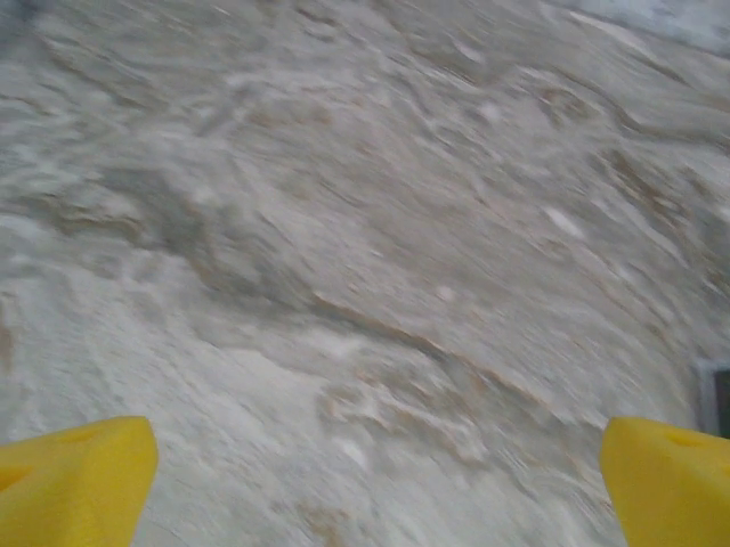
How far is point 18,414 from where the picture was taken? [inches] About 9 in
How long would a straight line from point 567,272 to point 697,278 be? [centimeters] About 11 cm
